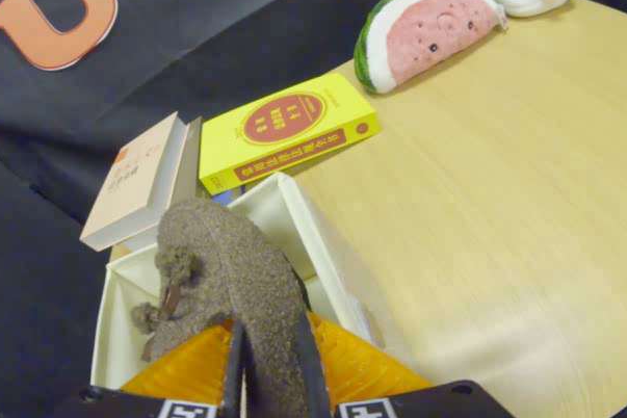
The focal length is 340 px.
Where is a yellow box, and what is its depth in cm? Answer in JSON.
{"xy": [314, 118], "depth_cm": 48.2}
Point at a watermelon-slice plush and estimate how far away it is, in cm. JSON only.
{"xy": [434, 17], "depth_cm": 44.2}
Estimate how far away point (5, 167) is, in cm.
70.7
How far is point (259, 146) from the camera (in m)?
0.473
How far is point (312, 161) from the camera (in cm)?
49.4
